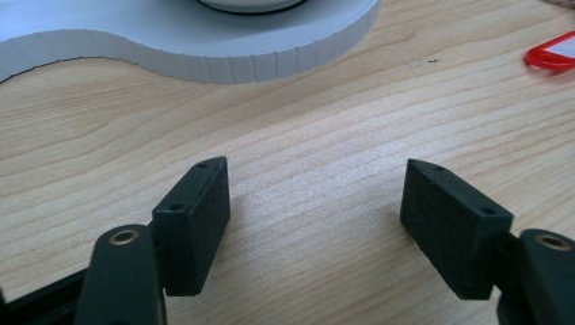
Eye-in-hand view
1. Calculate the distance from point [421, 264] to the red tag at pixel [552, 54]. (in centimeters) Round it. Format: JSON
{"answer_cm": 13}
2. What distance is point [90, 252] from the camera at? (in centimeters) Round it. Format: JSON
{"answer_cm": 10}
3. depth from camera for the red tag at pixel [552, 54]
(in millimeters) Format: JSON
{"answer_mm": 141}
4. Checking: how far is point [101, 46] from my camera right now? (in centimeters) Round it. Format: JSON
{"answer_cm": 14}
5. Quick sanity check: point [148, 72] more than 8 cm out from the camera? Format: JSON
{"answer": true}
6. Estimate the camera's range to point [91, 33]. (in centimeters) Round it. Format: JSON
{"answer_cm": 14}
